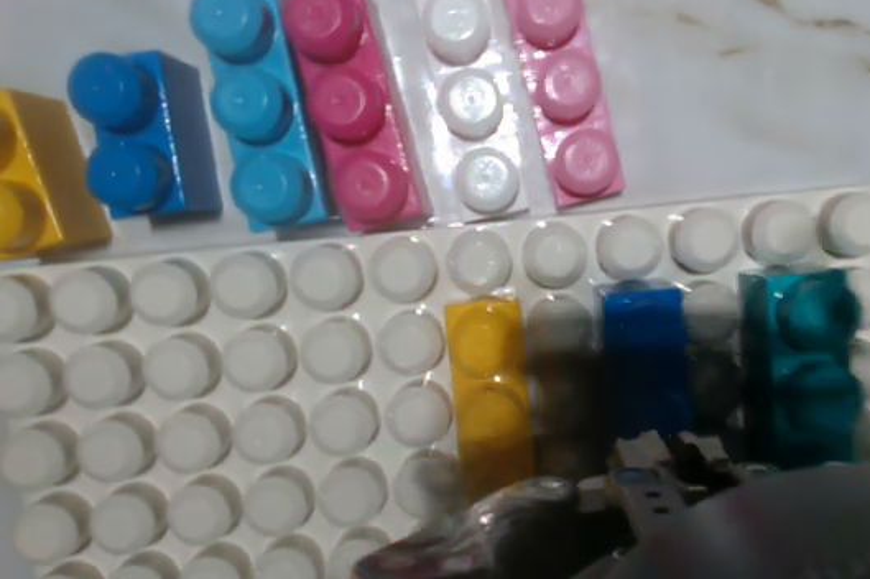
What's the z-distance of the yellow brick at [53, 217] from the camera? Give it in inches. Digits only.
11.8
Width across the blue brick at [137, 96], please. Give it in inches. Digits only.
1.7
So how far away from us is the blue brick at [137, 96] in this picture? Give it in inches. Digits only.
10.9
Need to know how long the blue brick at [137, 96] is before moving on. Give it in inches. Digits only.
2.5
